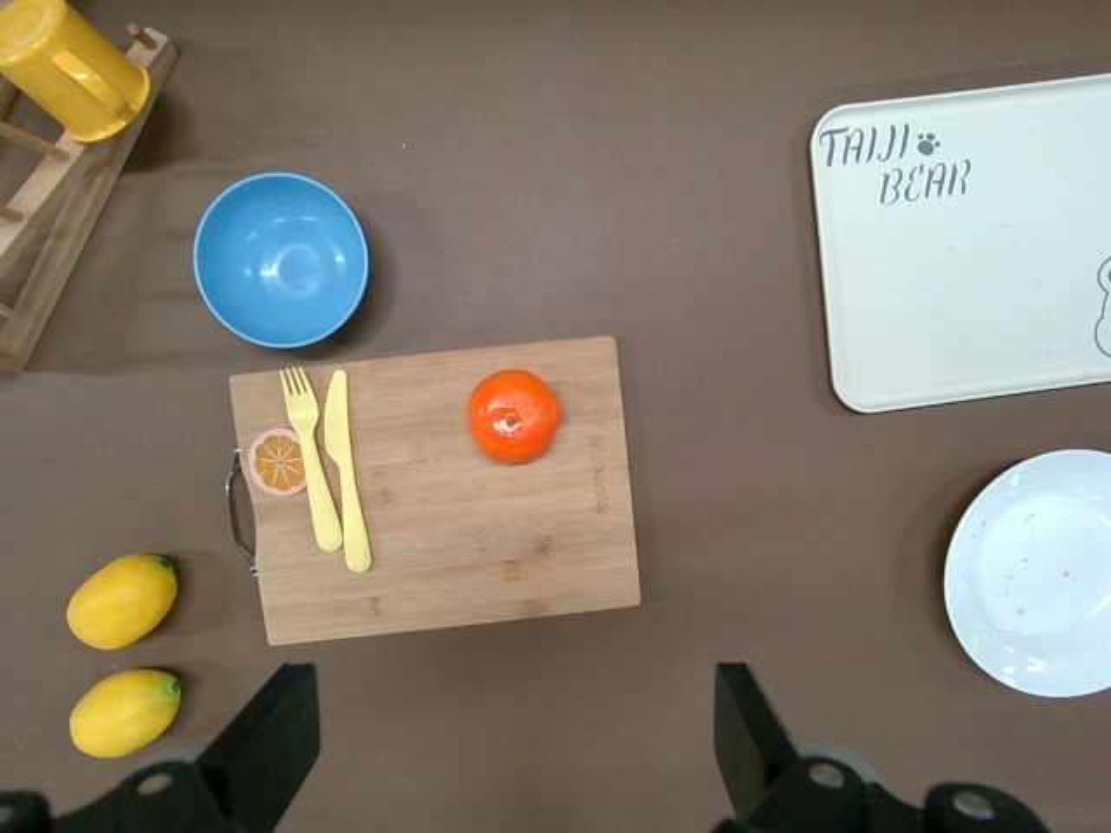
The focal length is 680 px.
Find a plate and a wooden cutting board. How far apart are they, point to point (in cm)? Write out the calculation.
Plate: at (1028, 564), depth ~ 61.4 cm
Wooden cutting board: at (479, 538), depth ~ 58.1 cm
Gap in the image plane ~ 50.1 cm
Depth gap = 61.4 - 58.1 = 3.3 cm
Total distance = sqrt(gap in the image plane**2 + depth gap**2) = sqrt(50.1**2 + 3.3**2) = 50.2 cm
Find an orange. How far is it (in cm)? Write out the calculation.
Pixel: (514, 412)
Edges: (514, 370), (514, 462)
Size in pixels = 462 - 370 = 92 px
Actual size ~ 7.2 cm
Distance from the camera = focal length * actual size / size in pixels = 680 * 7.2 / 92 = 53.2 cm
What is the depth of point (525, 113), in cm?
56.5
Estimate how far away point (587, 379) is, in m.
0.572
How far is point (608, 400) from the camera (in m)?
0.574
